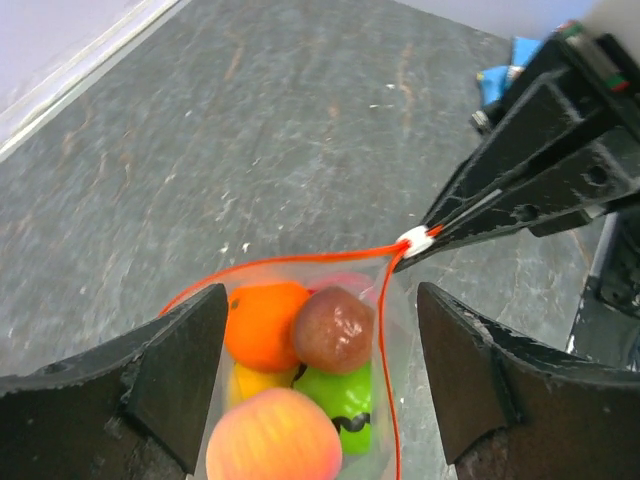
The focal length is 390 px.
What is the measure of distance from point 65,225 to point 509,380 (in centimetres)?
52.2

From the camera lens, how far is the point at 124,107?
1.791 feet

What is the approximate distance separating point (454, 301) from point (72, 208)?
498 mm

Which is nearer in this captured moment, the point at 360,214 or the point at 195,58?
the point at 360,214

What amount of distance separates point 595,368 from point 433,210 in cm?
12.4

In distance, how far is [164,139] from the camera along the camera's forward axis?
519mm

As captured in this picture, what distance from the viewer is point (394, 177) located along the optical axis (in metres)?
0.489

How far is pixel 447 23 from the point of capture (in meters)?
0.622

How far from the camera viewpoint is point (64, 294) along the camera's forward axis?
423 mm

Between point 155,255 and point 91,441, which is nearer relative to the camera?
point 91,441

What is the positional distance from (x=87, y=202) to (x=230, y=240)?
0.190m

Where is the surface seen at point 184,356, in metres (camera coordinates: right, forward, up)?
(-0.038, 0.103, -0.031)

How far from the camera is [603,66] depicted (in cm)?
13.4

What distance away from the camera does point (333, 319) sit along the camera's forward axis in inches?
9.92

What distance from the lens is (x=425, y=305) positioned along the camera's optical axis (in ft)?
0.441

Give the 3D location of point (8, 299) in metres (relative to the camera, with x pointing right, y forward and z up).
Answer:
(-0.347, 0.421, -0.066)

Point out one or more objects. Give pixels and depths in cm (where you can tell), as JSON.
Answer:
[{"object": "brown ball", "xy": [333, 329], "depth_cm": 24.9}, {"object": "zipper", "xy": [340, 256]}]

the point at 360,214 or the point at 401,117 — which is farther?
the point at 401,117
